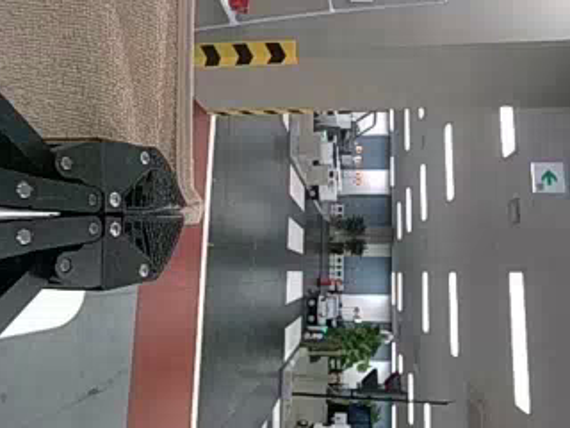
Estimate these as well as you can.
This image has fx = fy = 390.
**how far away is the point at <244, 134> from the point at <478, 145>
Measure in feet. No need to be exact. Format: JSON**
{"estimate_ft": 10}

**How far back from the lens is the point at <202, 31>? Measure in feet. No need to be exact. Format: JSON**
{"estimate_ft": 7}

**Am I right that the point at <262, 361> is closer to the camera than the point at <244, 134>, or not? Format: JSON**
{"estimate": false}

